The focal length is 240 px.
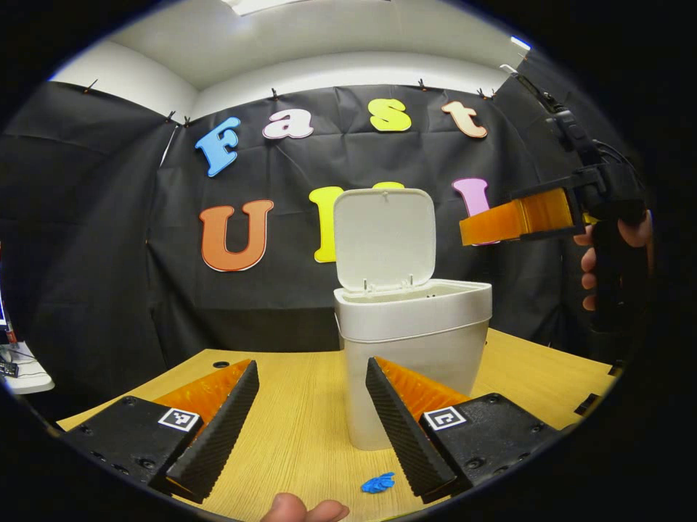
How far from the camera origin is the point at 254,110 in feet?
2.651

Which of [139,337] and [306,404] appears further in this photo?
[139,337]

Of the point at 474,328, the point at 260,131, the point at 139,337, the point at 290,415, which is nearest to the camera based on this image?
the point at 474,328

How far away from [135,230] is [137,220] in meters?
0.052

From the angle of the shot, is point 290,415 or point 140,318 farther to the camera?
point 140,318

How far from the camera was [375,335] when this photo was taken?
21.3cm

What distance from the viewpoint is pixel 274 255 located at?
76.5 centimetres

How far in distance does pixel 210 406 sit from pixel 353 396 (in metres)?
0.192

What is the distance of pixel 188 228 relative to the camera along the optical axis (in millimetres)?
739

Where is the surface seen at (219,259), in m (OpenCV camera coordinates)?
(-0.462, -0.010, 0.746)

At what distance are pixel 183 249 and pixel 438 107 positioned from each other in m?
1.320

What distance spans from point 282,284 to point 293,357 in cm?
27.8

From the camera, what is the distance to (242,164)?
0.785 meters

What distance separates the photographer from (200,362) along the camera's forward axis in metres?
0.545

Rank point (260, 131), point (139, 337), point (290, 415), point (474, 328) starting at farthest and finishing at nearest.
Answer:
point (260, 131) > point (139, 337) > point (290, 415) > point (474, 328)

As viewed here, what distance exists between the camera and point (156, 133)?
65.3cm

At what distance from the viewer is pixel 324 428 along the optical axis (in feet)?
0.992

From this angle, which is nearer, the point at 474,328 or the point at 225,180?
the point at 474,328

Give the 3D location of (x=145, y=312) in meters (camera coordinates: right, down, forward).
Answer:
(-0.792, 0.230, 0.635)

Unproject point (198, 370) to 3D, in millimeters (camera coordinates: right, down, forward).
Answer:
(-413, 357, 486)

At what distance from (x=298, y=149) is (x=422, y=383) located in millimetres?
930

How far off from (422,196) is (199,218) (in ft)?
2.602

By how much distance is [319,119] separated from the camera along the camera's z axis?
0.824m
